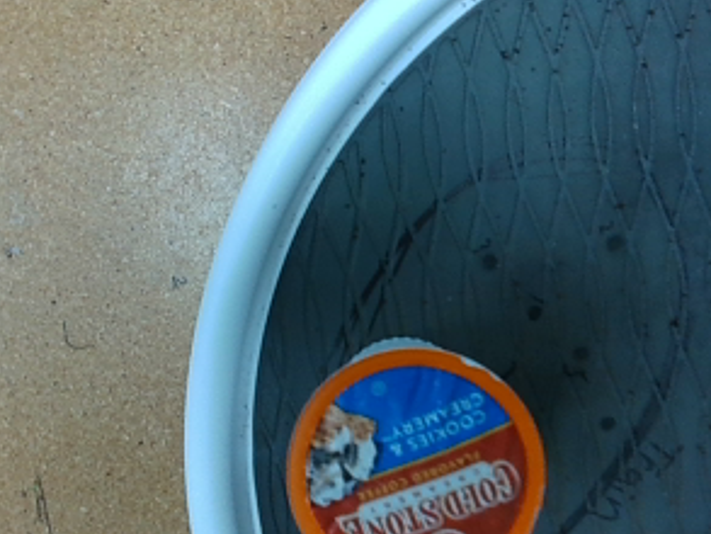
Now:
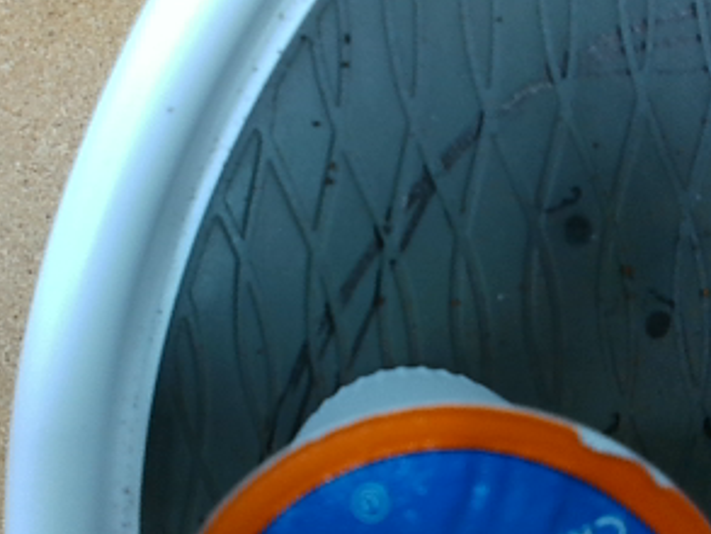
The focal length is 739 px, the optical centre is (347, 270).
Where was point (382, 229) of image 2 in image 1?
[383, 262]
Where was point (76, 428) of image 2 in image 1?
[223, 370]
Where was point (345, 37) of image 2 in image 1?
[362, 160]
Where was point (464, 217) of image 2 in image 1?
[428, 255]
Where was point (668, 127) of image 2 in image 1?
[537, 206]
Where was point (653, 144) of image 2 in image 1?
[529, 215]
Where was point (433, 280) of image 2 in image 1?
[411, 289]
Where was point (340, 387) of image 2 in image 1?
[362, 348]
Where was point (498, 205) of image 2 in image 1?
[446, 248]
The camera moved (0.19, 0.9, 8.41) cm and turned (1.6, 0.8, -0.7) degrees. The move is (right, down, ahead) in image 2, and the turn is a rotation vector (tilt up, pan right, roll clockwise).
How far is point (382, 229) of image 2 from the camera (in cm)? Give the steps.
Match in image 1: (383, 262)
Lens distortion: small
Without the rotation = (383, 262) rotated by (-1.6, -0.8, 0.7) degrees = (373, 283)
Disparity in y = 283 - 229 = 54 px
Pixels from centre = 283 - 270 = 13 px
Depth = (focal length * move down - pixels from centre * move ahead) / disparity = (739 * 0.9 - 13 * 8.41) / 54 = (665.1 - 109.33) / 54 = 555.77 / 54 = 10.3 cm
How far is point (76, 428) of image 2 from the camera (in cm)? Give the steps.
Match in image 1: (223, 370)
Lens distortion: small
Without the rotation = (223, 370) rotated by (-1.6, -0.8, 0.7) degrees = (210, 390)
Disparity in x = 210 - 76 = 134 px
Pixels from centre = 210 - 347 = -137 px
Depth = (focal length * move right - pixels from centre * move ahead) / disparity = (739 * 0.19 - (-137) * 8.41) / 134 = (140.41 - (-1152.17)) / 134 = 1292.58 / 134 = 9.6 cm
